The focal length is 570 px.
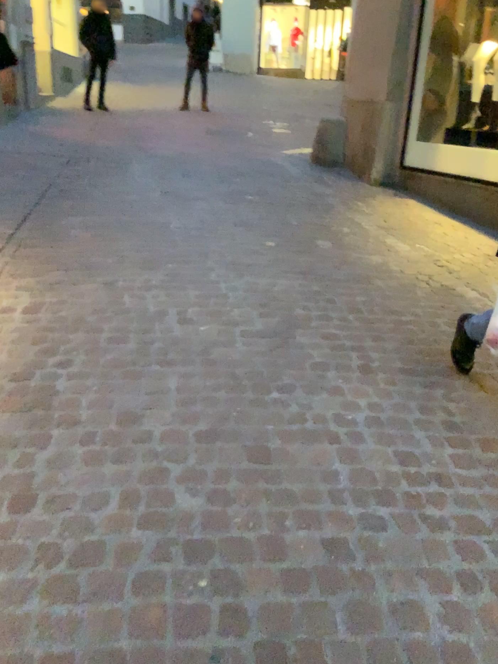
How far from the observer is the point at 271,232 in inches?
170

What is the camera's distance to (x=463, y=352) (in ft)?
8.68

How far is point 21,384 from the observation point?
2.29 m

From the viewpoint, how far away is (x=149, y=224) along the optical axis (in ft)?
13.9

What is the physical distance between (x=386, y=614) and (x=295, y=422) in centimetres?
84

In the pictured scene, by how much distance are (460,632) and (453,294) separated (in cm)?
254

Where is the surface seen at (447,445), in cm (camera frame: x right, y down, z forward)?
(75, 43, 215)

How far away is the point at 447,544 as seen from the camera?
5.55 ft

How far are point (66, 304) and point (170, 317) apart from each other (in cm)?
57

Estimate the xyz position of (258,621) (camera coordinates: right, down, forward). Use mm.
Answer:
(23, 701, 1380)

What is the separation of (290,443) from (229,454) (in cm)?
24

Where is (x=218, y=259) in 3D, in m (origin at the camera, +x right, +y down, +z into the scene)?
(-0.20, -0.48, 3.71)

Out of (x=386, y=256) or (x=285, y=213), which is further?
(x=285, y=213)

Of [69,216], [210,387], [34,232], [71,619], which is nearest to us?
[71,619]

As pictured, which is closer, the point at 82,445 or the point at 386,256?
the point at 82,445

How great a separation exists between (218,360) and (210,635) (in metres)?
1.36

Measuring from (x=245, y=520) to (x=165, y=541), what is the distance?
0.25m

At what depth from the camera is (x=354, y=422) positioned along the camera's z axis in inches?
87.6

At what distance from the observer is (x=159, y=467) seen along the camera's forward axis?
187 cm

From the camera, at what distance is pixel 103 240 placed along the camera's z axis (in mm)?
3903

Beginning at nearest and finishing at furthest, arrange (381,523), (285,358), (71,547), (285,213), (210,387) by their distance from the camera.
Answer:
1. (71,547)
2. (381,523)
3. (210,387)
4. (285,358)
5. (285,213)

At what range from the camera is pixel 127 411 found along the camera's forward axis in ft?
7.07

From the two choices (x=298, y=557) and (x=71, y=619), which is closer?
(x=71, y=619)
